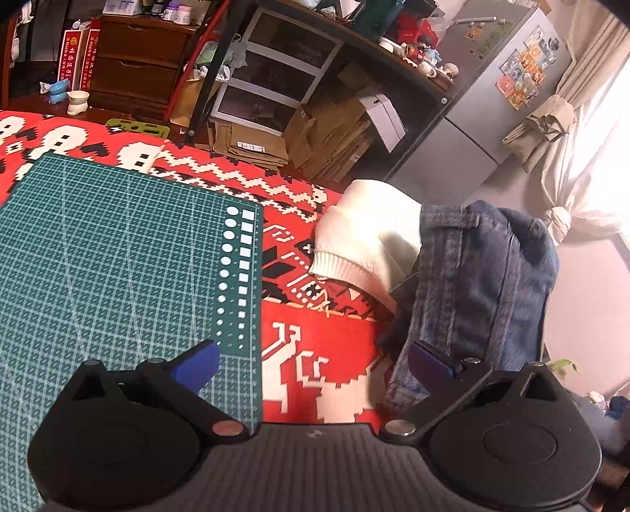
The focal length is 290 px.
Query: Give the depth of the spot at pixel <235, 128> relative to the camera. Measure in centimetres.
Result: 128
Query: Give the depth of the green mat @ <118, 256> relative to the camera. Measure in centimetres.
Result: 22
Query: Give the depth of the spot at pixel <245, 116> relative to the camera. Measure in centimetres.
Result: 140
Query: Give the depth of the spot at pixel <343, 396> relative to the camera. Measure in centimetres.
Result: 25
